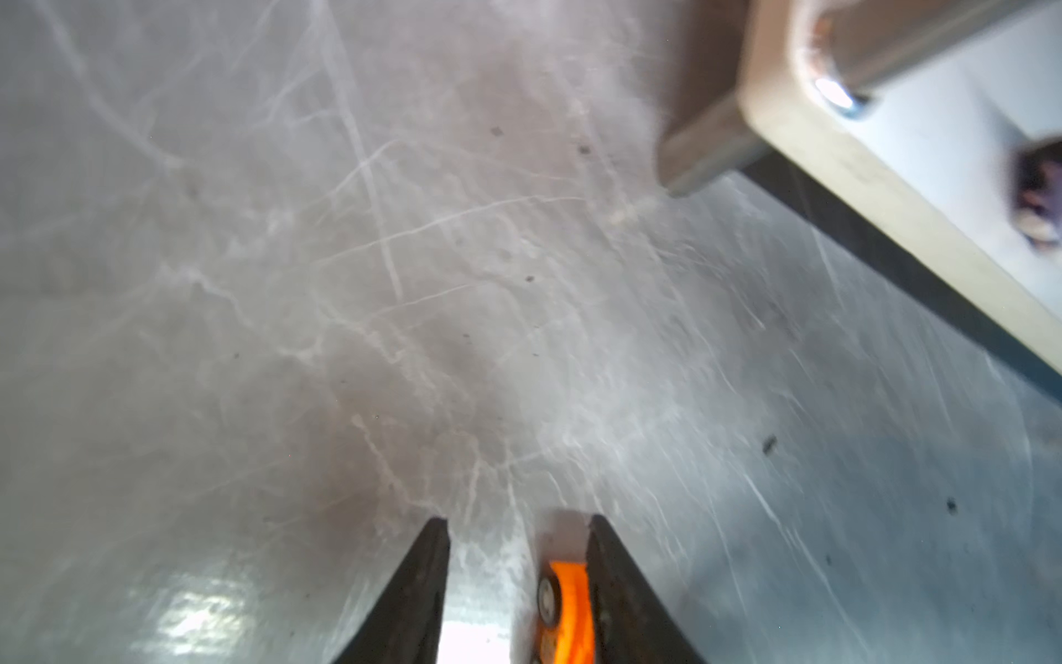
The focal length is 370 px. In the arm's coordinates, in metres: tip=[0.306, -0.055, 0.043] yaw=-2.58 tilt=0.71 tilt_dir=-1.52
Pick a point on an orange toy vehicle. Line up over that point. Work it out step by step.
Orange toy vehicle: at (566, 618)
Where the gripper would land: (478, 502)
Offset right in the image ≈ 0.024 m
Offset up in the image ≈ -0.030 m
Image right, in the arm's axes = (cos(yaw), sin(yaw)) = (cos(-2.58), sin(-2.58)) = (-0.846, -0.533)
Image up, in the arm's axes = (-sin(yaw), cos(yaw)) = (0.533, -0.846)
Move = offset right * image right + offset up * image up = 0.024 * (-0.846, -0.533) + (-0.030) * (0.533, -0.846) = (-0.036, 0.013) m
Target = tip + move = (0.306, -0.055) + (-0.036, 0.013) = (0.270, -0.042) m
Distance to move = sqrt((-0.036)^2 + 0.013^2) = 0.038 m
Already lined up (within 0.02 m)? 0.038 >= 0.02, so no
